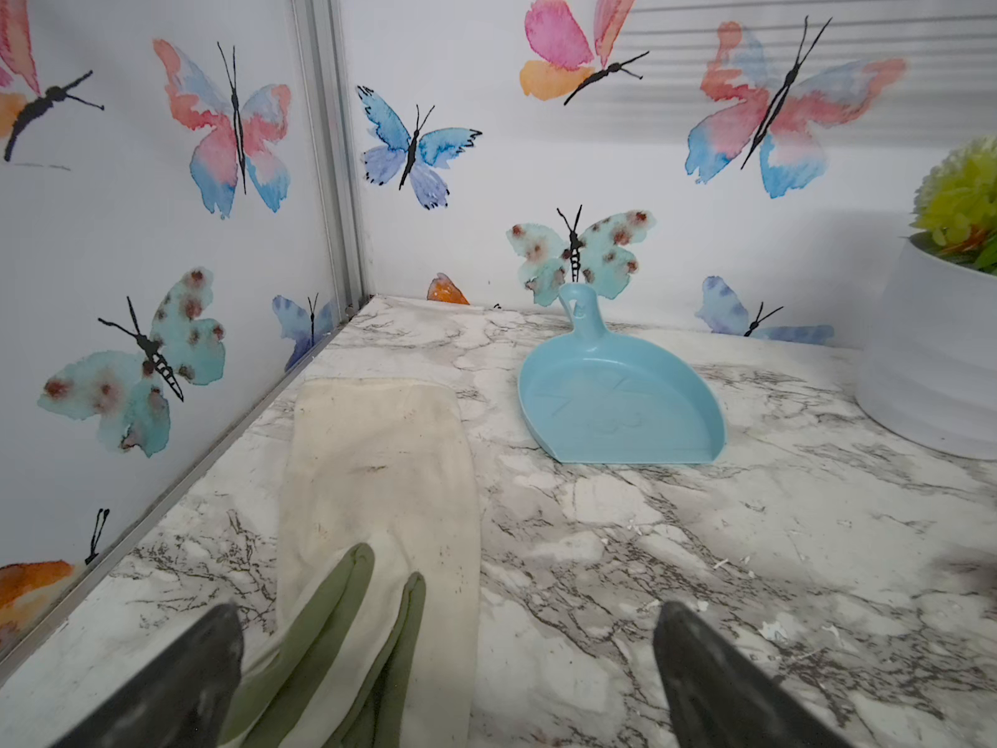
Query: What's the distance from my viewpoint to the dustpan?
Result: 33.5 cm
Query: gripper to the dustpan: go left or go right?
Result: Right
